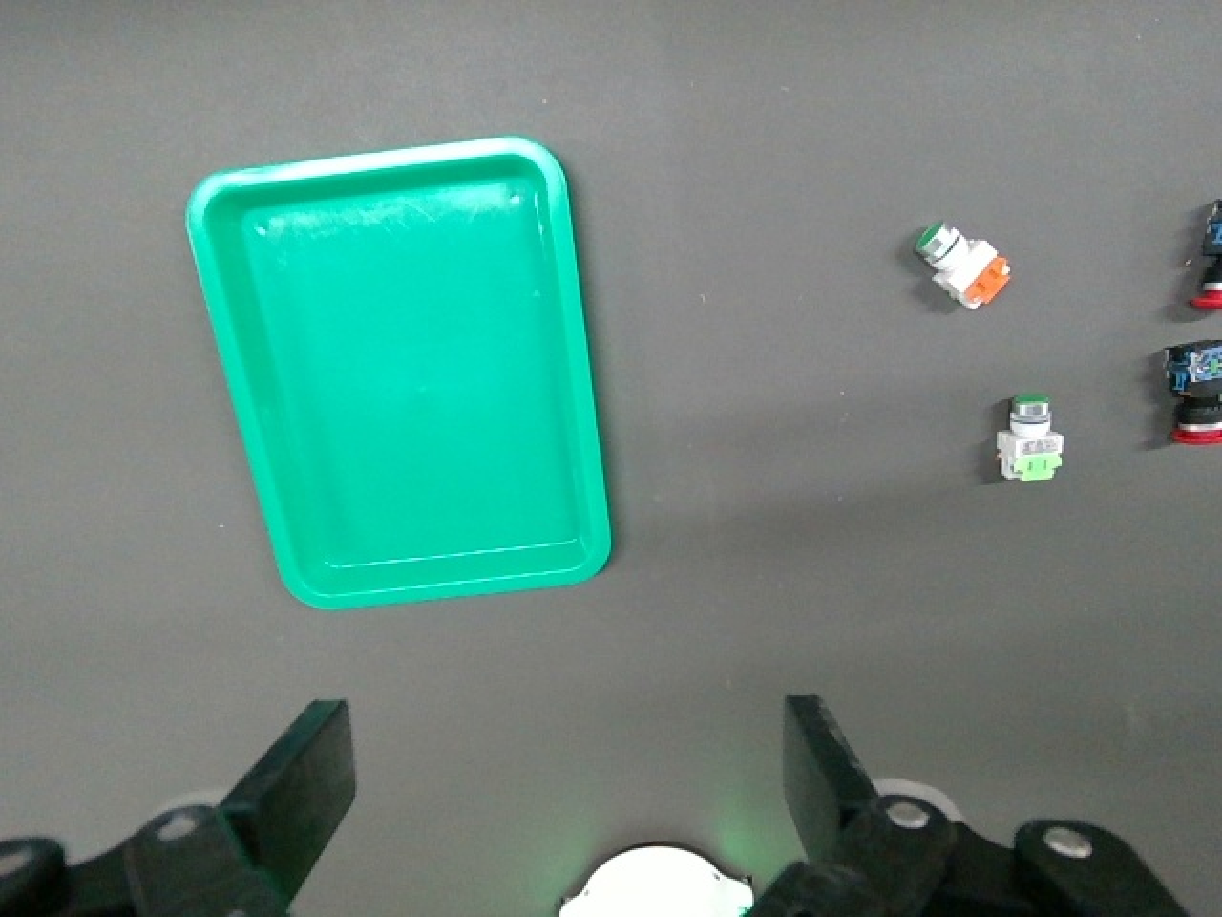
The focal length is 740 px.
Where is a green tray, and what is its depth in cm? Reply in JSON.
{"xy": [392, 295], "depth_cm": 54.9}
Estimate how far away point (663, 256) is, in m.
0.544
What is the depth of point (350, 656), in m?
0.639
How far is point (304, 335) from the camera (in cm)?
55.6
